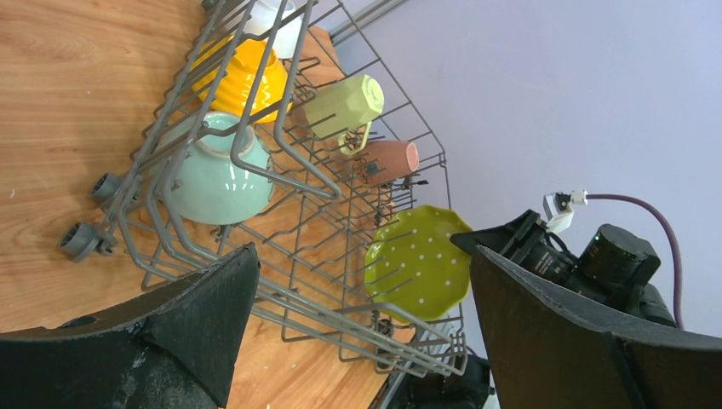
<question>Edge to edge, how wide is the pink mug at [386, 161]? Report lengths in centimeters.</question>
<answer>Looks like 7 centimeters.</answer>
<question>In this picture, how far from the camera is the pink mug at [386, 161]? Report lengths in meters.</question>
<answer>It's 0.65 meters away.</answer>
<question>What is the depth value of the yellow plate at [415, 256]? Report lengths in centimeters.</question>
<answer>The depth is 59 centimeters.</answer>
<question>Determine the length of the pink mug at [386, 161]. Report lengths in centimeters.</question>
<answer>around 12 centimeters</answer>
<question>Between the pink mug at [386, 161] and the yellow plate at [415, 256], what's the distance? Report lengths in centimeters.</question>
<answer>I'd say 17 centimeters.</answer>
